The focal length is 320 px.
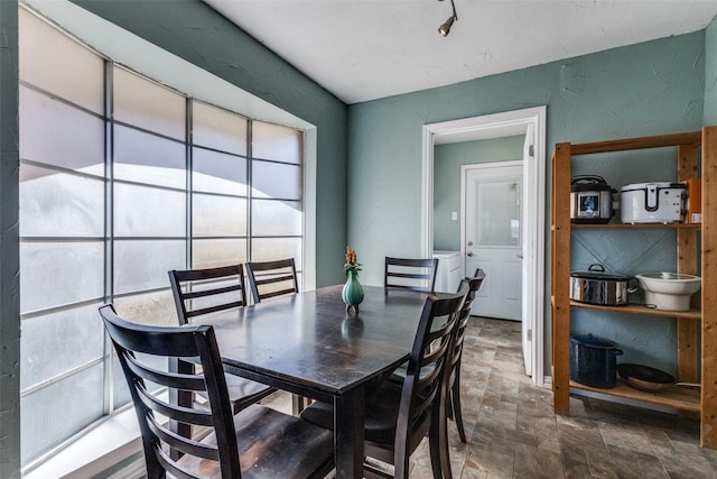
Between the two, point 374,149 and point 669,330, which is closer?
point 669,330

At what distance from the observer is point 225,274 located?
180cm

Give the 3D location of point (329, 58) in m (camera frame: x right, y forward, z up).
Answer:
(-0.23, 2.50, 1.42)

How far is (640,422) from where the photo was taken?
2016mm

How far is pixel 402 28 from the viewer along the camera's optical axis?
2.11 meters

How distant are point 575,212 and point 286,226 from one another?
2295 mm

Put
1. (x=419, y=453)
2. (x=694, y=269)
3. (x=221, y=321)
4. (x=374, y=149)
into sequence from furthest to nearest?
(x=374, y=149) > (x=694, y=269) > (x=419, y=453) > (x=221, y=321)

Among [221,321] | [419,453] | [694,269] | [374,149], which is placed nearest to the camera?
[221,321]

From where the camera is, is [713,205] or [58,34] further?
[713,205]

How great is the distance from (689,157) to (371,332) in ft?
8.05

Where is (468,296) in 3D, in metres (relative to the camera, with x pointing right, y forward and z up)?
(0.46, 1.33, -0.24)

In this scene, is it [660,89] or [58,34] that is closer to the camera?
[58,34]

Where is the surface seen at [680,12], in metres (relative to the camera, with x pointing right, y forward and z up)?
(1.96, 1.93, 1.38)

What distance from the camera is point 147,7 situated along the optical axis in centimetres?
159

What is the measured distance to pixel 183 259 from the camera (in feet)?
6.98

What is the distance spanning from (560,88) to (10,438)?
11.7ft

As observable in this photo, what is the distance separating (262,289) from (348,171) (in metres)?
1.53

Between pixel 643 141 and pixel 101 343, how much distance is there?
11.1ft

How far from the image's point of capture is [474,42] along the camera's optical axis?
2254 mm

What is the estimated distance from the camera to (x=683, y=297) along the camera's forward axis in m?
1.94

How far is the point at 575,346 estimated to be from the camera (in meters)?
2.15

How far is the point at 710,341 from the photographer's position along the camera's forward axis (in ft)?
5.79

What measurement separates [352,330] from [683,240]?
2339 mm
